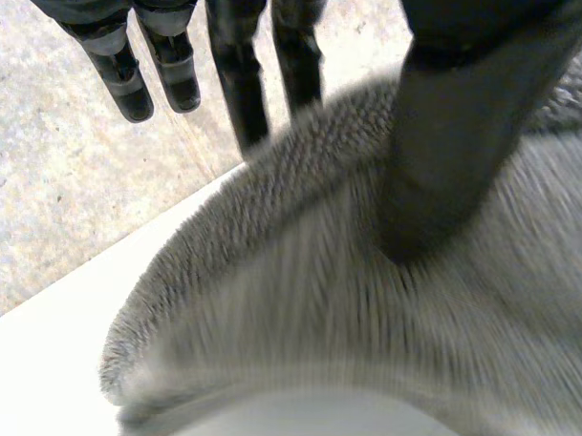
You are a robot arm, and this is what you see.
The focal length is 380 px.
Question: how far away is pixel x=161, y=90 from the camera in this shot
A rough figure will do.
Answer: 23 in

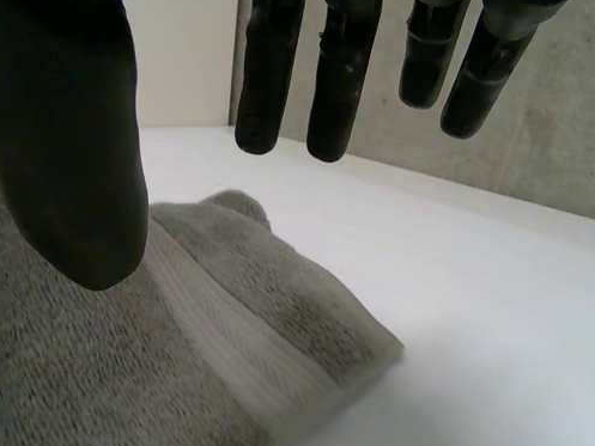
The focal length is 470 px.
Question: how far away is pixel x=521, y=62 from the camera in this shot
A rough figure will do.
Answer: 26 in

